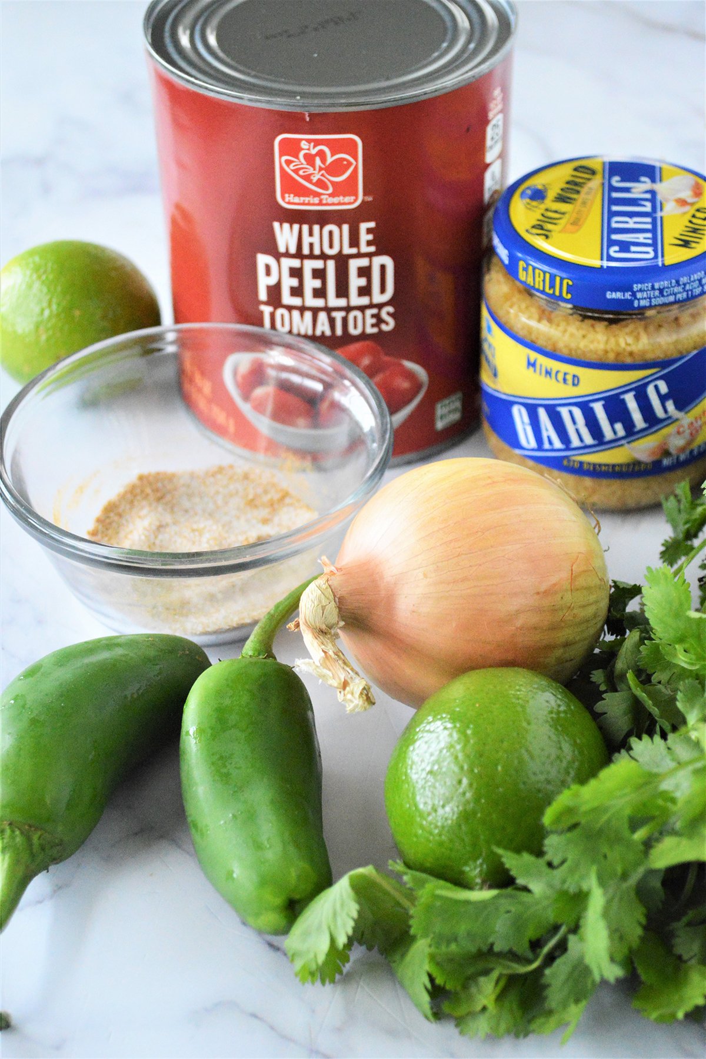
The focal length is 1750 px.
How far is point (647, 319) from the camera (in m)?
0.540
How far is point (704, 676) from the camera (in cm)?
44.1
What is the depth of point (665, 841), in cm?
39.7
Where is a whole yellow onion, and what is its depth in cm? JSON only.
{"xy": [458, 583], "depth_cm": 46.6}
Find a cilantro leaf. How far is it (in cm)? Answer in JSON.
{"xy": [347, 923], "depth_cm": 40.9}
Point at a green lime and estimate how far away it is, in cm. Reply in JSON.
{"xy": [485, 772], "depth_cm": 41.9}
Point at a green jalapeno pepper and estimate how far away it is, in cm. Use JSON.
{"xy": [254, 782], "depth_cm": 43.7}
